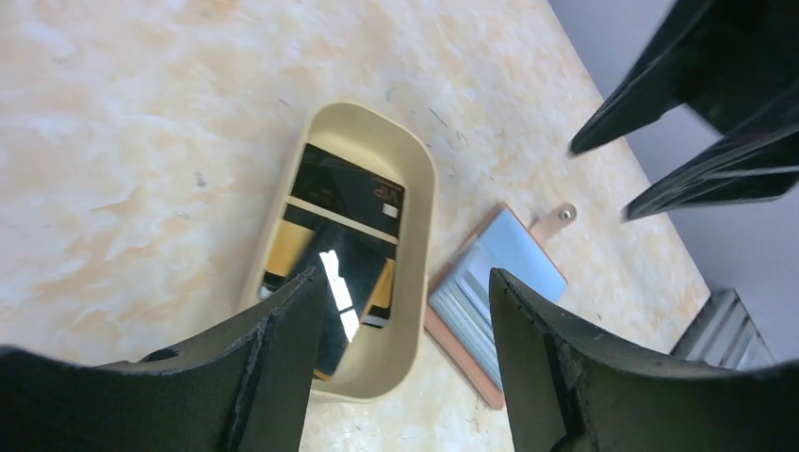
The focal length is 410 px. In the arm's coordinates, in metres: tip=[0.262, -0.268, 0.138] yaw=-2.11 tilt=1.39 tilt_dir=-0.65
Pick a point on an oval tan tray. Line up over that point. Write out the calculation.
Oval tan tray: pixel (422, 188)
Spot straight below the gripper: (297, 342)
Gap right in the image ≈ 0.073 m
Gap up in the image ≈ 0.117 m
Image right, in the arm's axes = (cos(yaw), sin(yaw)) = (cos(-2.11), sin(-2.11)) = (-0.513, -0.858)
Image up, in the arm's axes = (-sin(yaw), cos(yaw)) = (0.858, -0.513)
Move = gap right × image right + gap up × image up = 0.073 × (-0.513, -0.858) + 0.117 × (0.858, -0.513) = (0.063, -0.123) m
Target = tip + move = (0.262, -0.268) + (0.063, -0.123) = (0.325, -0.391) m
Length of the move = √(0.063² + (-0.123)²) = 0.138 m
Lined up before the move (within 0.02 m)? 0.138 ≥ 0.02, so no
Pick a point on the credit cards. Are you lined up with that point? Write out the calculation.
Credit cards: pixel (350, 193)
Spot straight below the gripper: (297, 342)
Gap right in the image ≈ 0.021 m
Gap up in the image ≈ 0.105 m
Image right, in the arm's axes = (cos(yaw), sin(yaw)) = (cos(-2.11), sin(-2.11)) = (-0.513, -0.858)
Image up, in the arm's axes = (-sin(yaw), cos(yaw)) = (0.858, -0.513)
Move = gap right × image right + gap up × image up = 0.021 × (-0.513, -0.858) + 0.105 × (0.858, -0.513) = (0.079, -0.072) m
Target = tip + move = (0.262, -0.268) + (0.079, -0.072) = (0.341, -0.340) m
Length of the move = √(0.079² + (-0.072)²) = 0.107 m
Lined up (within 0.02 m)? 0.107 ≥ 0.02, so no
